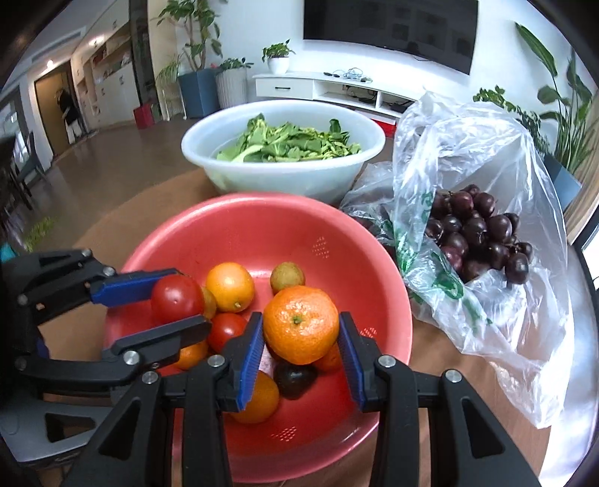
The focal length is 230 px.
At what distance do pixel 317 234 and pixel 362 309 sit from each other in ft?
0.223

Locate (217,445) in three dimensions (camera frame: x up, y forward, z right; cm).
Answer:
(-4.7, 4.1, -2.1)

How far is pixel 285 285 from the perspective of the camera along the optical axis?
0.174 metres

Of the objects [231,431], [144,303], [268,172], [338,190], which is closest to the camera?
[231,431]

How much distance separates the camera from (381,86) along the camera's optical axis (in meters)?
1.269

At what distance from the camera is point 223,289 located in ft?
0.505

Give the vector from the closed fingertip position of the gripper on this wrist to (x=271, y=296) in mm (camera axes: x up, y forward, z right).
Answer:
(7, 58, -25)

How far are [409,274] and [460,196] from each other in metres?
0.132

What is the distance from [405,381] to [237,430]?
10.3 centimetres

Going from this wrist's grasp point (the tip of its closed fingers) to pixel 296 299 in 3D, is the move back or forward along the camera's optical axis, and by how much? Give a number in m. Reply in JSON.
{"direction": "back", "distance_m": 0.020}

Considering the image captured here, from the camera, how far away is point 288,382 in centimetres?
12.9

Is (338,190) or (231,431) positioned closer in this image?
(231,431)

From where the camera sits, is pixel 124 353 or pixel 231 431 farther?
pixel 231 431

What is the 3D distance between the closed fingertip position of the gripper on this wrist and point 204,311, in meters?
0.063

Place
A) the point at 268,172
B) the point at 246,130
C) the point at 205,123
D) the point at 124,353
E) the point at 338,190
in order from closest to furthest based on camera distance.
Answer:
the point at 124,353, the point at 268,172, the point at 338,190, the point at 205,123, the point at 246,130

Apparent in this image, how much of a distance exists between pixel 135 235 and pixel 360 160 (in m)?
0.271

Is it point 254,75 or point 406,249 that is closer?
point 406,249

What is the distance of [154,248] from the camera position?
0.149 meters

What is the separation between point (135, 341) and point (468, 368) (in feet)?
0.782

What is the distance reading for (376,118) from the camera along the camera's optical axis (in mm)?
1427

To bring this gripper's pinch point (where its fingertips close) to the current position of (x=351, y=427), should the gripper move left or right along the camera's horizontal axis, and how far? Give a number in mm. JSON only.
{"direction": "right", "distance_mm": 23}

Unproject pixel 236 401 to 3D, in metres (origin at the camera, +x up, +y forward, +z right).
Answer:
(-0.046, 0.062, -0.021)

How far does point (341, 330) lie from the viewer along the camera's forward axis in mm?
104

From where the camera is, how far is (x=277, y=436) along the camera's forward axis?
100 mm

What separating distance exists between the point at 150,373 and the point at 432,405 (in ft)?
0.345

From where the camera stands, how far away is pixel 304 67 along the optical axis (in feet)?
4.849

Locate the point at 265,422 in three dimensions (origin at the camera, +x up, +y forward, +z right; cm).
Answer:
(-10.2, 11.8, -2.2)
